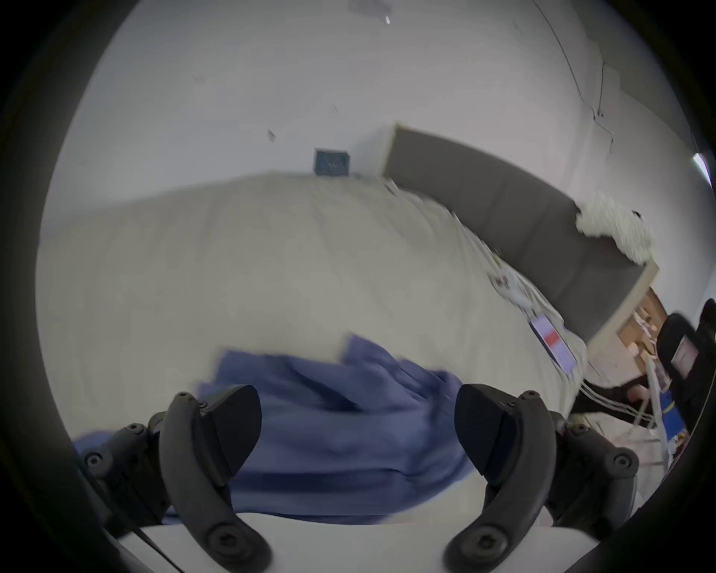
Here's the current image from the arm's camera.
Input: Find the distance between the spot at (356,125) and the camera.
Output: 848 millimeters.
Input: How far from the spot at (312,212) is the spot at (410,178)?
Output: 546 millimeters.
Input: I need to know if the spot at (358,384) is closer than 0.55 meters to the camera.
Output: Yes.
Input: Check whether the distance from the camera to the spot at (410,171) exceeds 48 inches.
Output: No.
